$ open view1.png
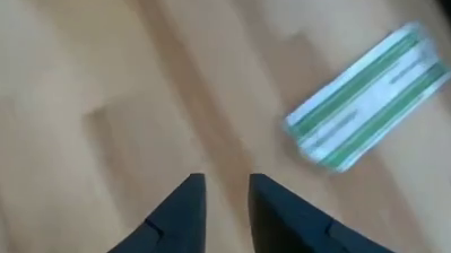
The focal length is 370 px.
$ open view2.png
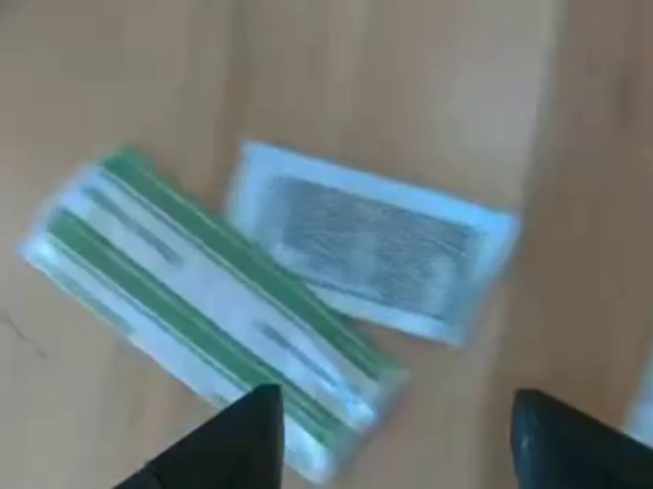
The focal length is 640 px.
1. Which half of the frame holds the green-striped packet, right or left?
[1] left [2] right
1
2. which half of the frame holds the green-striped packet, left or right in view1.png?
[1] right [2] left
1
